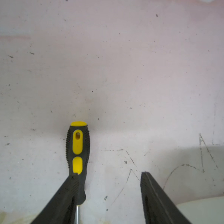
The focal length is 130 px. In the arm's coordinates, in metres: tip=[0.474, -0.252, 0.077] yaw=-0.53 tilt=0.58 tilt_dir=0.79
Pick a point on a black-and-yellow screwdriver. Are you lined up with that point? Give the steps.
Black-and-yellow screwdriver: pixel (78, 143)
Spot straight below the gripper: (102, 158)
Gap right in the image ≈ -0.027 m
Gap up in the image ≈ 0.022 m
Image right, in the arm's axes = (cos(yaw), sin(yaw)) = (cos(-0.53), sin(-0.53)) = (0.863, -0.506)
Image up, in the arm's axes = (-sin(yaw), cos(yaw)) = (0.506, 0.863)
Move = gap right × image right + gap up × image up = -0.027 × (0.863, -0.506) + 0.022 × (0.506, 0.863) = (-0.012, 0.033) m
Target = tip + move = (0.474, -0.252) + (-0.012, 0.033) = (0.462, -0.219) m
Distance to move = √((-0.012)² + 0.033²) = 0.035 m
Lined up (within 0.02 m)? 0.035 ≥ 0.02, so no
